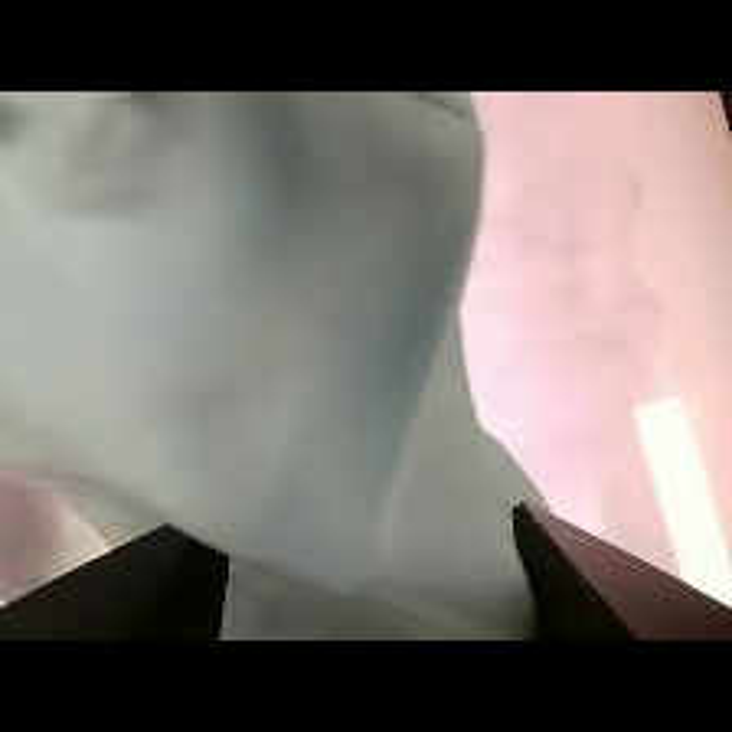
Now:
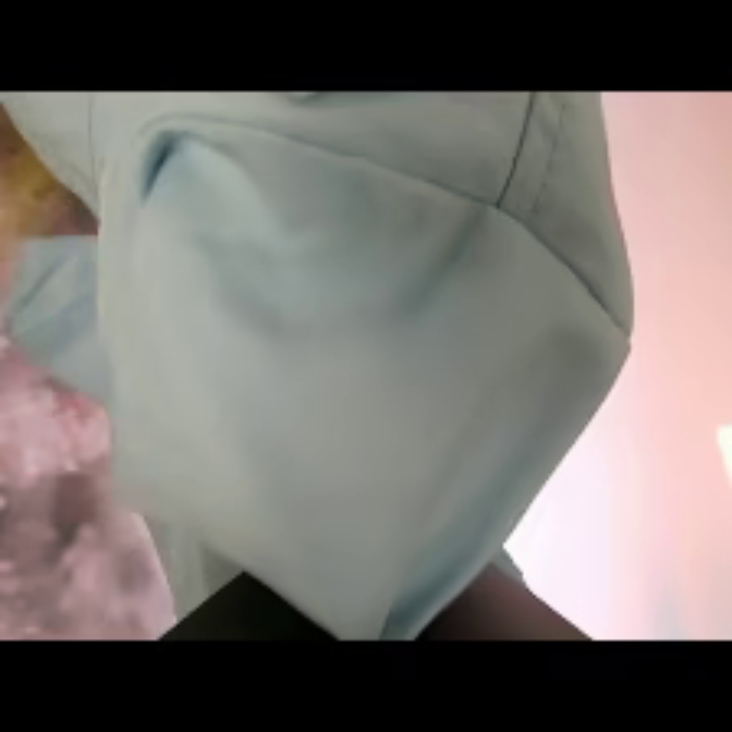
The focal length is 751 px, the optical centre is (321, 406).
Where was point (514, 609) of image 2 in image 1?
on the gripper
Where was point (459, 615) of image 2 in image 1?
on the gripper
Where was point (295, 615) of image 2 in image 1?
on the gripper
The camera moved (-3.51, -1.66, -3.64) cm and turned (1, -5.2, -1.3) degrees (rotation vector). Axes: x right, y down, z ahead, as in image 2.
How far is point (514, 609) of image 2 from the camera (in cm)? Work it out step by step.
Same point in image 1: it moves with the camera, so can't triangulate
Depth ≈ 11.1 cm
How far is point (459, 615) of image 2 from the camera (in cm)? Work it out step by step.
Same point in image 1: it moves with the camera, so can't triangulate
Depth ≈ 11.1 cm
